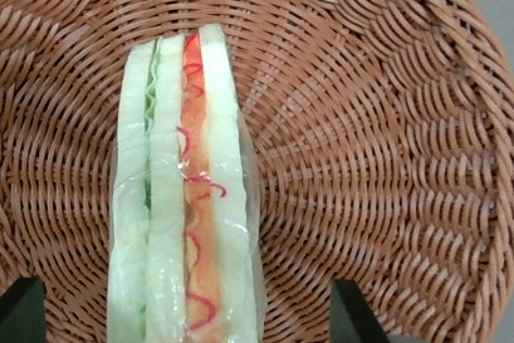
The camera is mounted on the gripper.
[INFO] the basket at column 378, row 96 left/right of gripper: Right.
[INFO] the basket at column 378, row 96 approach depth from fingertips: 3.8 in.
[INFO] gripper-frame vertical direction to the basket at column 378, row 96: Up.
